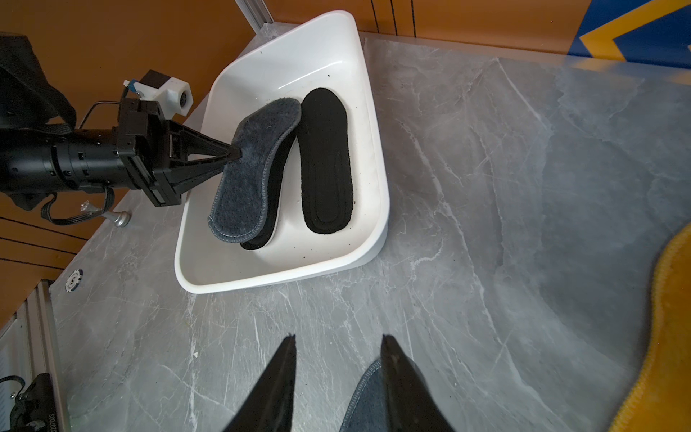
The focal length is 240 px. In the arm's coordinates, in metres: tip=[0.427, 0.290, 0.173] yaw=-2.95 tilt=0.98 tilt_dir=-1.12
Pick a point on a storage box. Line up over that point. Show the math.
Storage box: at (262, 281)
Going straight down, the gripper lands at: (398, 346)
Offset right in the picture ≈ -0.109 m
Offset up in the picture ≈ 0.050 m
Picture right, in the arm's axes = (cos(yaw), sin(yaw)) = (cos(-2.95), sin(-2.95)) = (-0.982, -0.190)
Picture up, in the arm's axes = (-sin(yaw), cos(yaw)) = (0.190, -0.982)
Move = offset right * picture right + offset up * picture up = -0.109 * (-0.982, -0.190) + 0.050 * (0.190, -0.982) = (0.117, -0.028) m
Target = tip + move = (0.427, 0.290) + (0.117, -0.028) = (0.544, 0.262) m
Distance to move = sqrt(0.117^2 + (-0.028)^2) = 0.120 m
Lined up before the move (within 0.02 m)? 0.120 >= 0.02, so no
